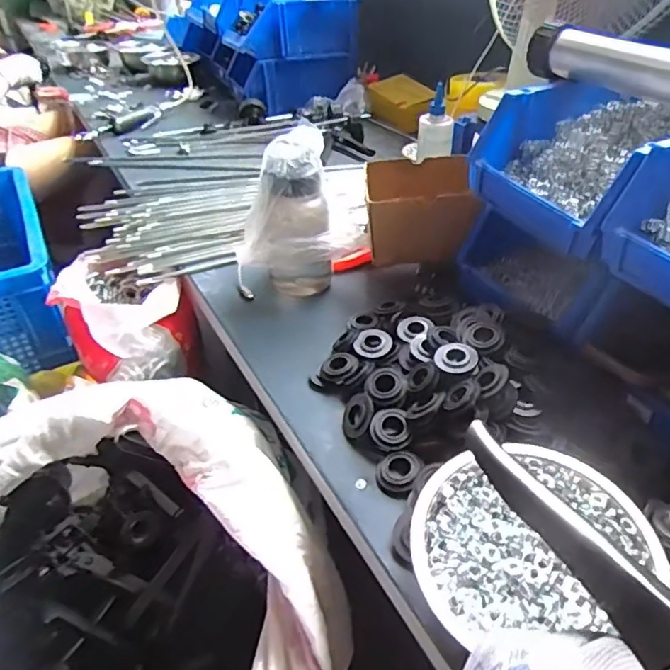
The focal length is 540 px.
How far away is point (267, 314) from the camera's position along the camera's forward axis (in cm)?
78.4

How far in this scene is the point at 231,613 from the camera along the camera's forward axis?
0.678 metres

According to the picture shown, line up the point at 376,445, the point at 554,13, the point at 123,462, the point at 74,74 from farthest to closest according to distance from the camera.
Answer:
1. the point at 74,74
2. the point at 554,13
3. the point at 123,462
4. the point at 376,445

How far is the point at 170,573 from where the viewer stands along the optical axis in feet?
2.336

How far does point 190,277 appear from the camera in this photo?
0.875m

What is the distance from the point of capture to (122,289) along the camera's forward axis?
1.037m

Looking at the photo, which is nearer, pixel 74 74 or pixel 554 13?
pixel 554 13

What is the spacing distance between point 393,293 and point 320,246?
0.461 ft

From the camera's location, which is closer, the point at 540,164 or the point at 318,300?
the point at 540,164

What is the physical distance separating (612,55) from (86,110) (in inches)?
61.59

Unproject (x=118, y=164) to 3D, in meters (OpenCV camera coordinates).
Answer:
(-0.499, -0.400, 1.293)

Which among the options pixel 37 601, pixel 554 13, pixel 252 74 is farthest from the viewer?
pixel 252 74

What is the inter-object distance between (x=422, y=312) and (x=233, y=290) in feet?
0.951

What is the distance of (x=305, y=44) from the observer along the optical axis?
145.0cm

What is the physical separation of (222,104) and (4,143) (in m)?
0.660

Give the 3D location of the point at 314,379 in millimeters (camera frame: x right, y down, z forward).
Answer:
(-22, 53, 664)

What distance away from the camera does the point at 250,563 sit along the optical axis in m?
0.691

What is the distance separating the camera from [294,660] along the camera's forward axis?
0.532m

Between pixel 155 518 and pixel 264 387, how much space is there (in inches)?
9.13

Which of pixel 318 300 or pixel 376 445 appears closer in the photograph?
pixel 376 445

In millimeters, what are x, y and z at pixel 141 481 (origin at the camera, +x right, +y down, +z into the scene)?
(-255, 192, 768)

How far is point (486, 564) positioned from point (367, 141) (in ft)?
3.719

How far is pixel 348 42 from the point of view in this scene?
1.455 meters
